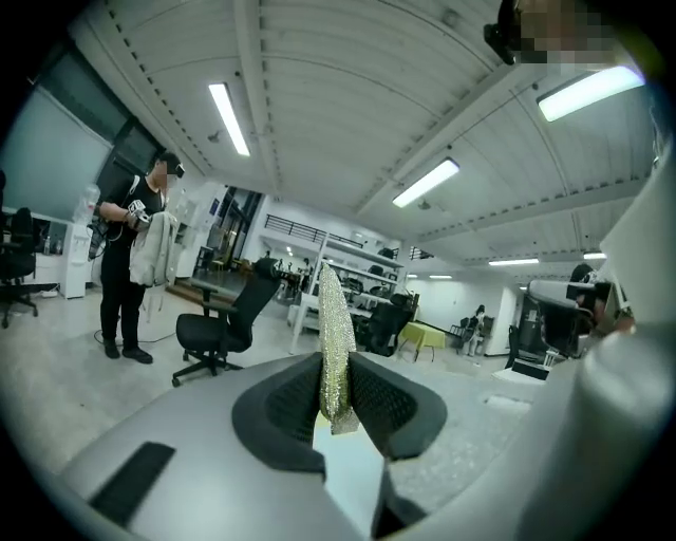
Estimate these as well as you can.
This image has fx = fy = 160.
**Does the point at (x=388, y=250) lie farther from the camera than the point at (x=256, y=353)?**
Yes.

**Does the point at (x=472, y=239) lie farther from the camera than the point at (x=256, y=277)?**
Yes.

**Quick sanity check: the point at (x=311, y=197) more than 5 metres out from the camera?**
No.

**What's the camera depth reading for the point at (x=389, y=219) in m? No need to be exact.**
~3.7 metres.

**What's the z-distance of the point at (x=338, y=207) from the camera in m? No need to be exact.**
~3.7 metres.

**Next, the distance between the point at (x=389, y=219) and the point at (x=311, y=197). [m] No need to be exact.**
~2.0 metres.

